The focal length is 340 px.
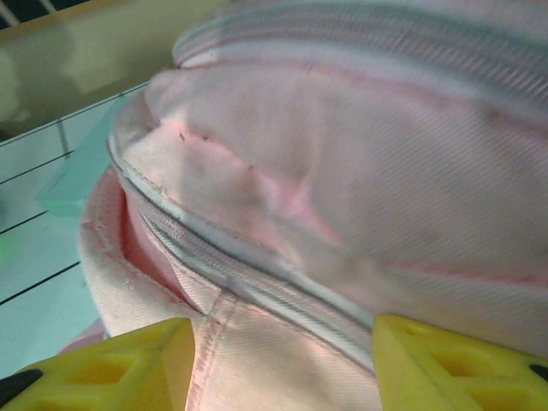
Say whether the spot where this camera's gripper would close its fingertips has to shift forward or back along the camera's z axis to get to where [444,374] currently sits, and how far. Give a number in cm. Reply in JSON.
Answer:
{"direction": "back", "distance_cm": 3.3}

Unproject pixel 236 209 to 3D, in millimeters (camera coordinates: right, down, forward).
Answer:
(-11, 0, 102)

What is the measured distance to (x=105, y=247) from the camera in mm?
131

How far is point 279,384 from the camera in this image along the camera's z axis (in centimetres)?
9.9

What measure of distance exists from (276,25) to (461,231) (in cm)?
7.3

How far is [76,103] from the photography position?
0.590m

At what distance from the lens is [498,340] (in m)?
0.071

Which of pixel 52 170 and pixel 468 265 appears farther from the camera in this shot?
pixel 52 170

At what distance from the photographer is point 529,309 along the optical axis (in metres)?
0.068

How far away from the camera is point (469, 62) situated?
6.8cm

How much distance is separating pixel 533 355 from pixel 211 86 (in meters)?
0.107

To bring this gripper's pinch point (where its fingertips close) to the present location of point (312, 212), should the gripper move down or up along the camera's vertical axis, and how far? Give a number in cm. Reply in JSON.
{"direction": "up", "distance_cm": 3.3}

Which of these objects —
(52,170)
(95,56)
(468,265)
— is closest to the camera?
(468,265)

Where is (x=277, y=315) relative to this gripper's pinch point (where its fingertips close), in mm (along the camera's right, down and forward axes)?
(-1, -4, 4)

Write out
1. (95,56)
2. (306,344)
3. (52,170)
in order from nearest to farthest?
(306,344) → (52,170) → (95,56)

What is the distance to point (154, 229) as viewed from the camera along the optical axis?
0.118 meters

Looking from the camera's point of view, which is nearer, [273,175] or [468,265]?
[468,265]

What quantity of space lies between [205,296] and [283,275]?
0.028 meters

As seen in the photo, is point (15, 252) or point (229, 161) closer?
point (229, 161)

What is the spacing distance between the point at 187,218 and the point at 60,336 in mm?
238

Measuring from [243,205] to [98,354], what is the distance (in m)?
0.052

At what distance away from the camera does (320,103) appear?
0.282 feet

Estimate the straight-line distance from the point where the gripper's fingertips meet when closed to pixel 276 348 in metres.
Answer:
0.008

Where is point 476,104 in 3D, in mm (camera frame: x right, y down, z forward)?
(41, -21, 68)

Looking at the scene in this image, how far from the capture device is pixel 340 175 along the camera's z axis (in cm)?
8.3

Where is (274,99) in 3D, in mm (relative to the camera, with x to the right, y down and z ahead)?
(0, -31, 94)
